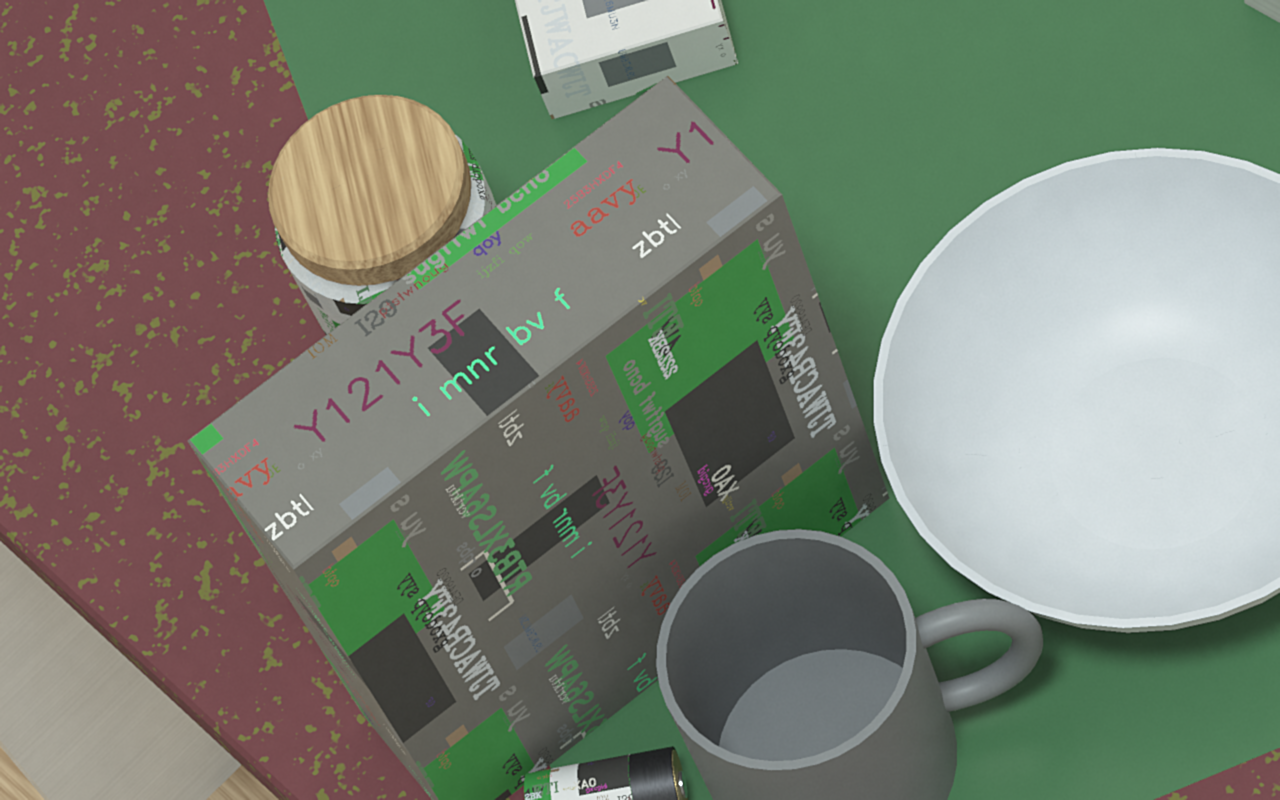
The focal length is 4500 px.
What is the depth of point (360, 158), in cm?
148.3
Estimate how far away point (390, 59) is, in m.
1.65
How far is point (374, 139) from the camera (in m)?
1.49
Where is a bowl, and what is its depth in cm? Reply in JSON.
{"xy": [1098, 391], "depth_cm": 152.2}
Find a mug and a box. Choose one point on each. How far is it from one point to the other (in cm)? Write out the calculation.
Mug: at (822, 672), depth ≈ 149.5 cm
Box: at (549, 446), depth ≈ 136.3 cm
Difference across the image ≈ 11.7 cm
Depth difference = 149.5 − 136.3 = 13.2 cm
Distance = √(difference across the image² + depth difference²) = √(11.7² + 13.2²) = 17.6 cm
